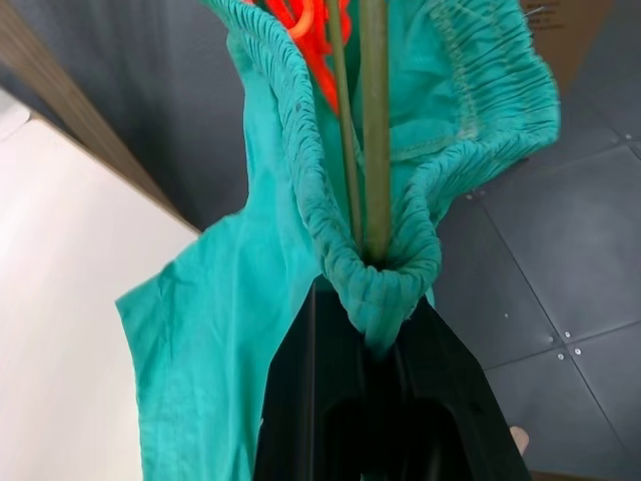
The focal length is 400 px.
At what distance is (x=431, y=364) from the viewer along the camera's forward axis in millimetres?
61

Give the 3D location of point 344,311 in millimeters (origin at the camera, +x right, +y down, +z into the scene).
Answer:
(5, 12, 68)

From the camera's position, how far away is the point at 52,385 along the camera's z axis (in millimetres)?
281

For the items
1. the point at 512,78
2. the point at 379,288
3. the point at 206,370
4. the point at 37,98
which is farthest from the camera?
the point at 37,98

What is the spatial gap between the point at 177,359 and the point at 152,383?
0.022m

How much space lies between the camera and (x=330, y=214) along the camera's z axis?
69mm

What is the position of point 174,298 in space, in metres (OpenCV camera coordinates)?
(-0.089, 0.036, 0.248)

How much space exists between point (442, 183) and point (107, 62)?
0.678 m

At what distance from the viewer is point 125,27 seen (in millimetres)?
553

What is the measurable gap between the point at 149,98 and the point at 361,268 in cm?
71.5

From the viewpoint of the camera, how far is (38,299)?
321mm

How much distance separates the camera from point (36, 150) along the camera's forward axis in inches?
16.47

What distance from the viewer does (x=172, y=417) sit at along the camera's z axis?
0.744 feet

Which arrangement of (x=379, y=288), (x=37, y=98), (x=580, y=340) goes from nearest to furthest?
(x=379, y=288)
(x=37, y=98)
(x=580, y=340)

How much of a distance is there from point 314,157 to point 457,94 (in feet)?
0.203

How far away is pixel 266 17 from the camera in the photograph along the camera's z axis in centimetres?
10.5

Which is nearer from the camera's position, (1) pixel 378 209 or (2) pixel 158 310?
(1) pixel 378 209

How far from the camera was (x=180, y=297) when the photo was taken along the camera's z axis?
0.808 ft

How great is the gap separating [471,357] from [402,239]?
2.2 cm

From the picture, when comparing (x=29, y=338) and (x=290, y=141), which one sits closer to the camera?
(x=290, y=141)

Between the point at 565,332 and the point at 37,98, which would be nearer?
the point at 37,98

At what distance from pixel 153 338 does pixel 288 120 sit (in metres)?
0.205

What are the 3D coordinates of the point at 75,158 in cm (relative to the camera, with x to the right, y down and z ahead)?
(-25.0, -8.5, 40.4)
